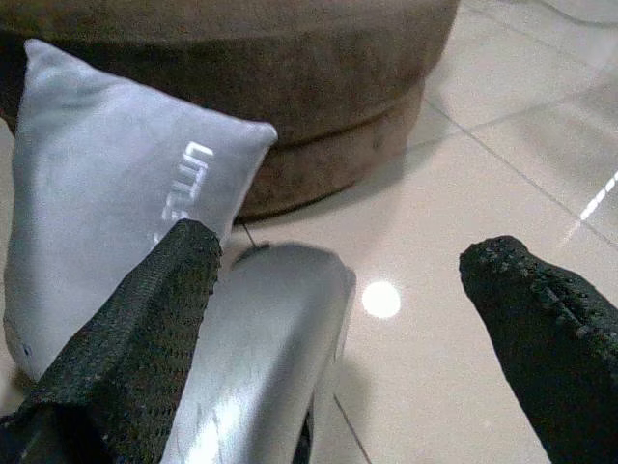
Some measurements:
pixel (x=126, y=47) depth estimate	16 in
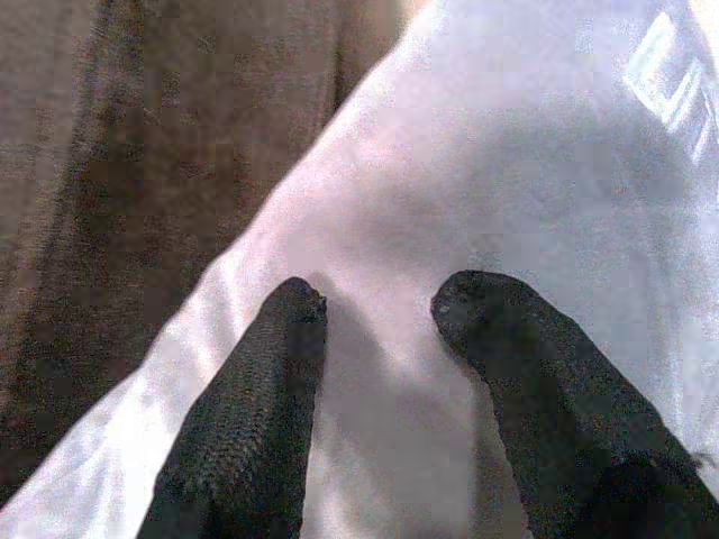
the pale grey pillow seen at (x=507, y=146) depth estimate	4 in
